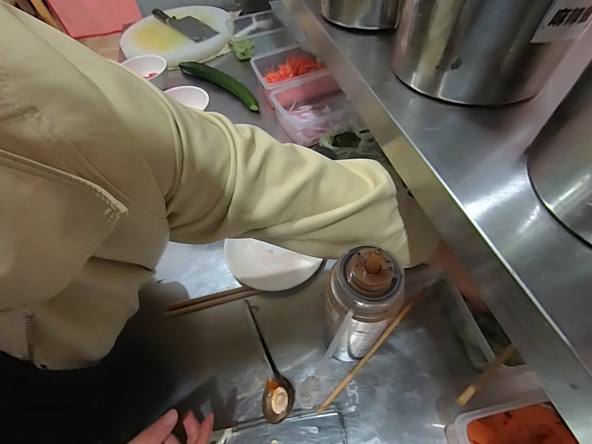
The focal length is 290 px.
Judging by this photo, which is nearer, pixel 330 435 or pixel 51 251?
pixel 51 251

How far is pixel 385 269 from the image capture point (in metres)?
0.231

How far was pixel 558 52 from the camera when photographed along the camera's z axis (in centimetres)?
20.5

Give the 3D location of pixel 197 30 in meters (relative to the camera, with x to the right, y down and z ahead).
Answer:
(-0.333, -0.647, 0.983)

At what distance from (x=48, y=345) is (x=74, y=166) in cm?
14.8

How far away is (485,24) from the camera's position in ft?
0.666

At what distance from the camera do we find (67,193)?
0.498 feet

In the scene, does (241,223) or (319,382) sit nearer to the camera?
(241,223)

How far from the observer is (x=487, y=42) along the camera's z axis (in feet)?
0.686

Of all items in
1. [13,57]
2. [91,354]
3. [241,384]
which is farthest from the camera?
[241,384]

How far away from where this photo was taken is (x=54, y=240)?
15.2 cm

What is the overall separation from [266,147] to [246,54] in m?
0.784

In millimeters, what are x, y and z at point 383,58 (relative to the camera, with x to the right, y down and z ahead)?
(91, -171, 304)

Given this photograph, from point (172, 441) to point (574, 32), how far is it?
48.8 cm

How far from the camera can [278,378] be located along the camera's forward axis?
1.290 ft

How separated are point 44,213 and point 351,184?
0.229 metres

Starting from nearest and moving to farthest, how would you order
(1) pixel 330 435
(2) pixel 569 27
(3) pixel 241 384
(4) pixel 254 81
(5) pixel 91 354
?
(2) pixel 569 27 → (5) pixel 91 354 → (1) pixel 330 435 → (3) pixel 241 384 → (4) pixel 254 81

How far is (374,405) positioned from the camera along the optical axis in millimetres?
379

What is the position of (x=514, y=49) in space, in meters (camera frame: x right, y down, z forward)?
(0.153, -0.120, 0.204)

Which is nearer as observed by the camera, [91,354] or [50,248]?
[50,248]

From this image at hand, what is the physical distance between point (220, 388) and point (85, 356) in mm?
198

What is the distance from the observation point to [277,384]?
0.394 meters

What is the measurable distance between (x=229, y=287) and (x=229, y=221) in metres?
0.267
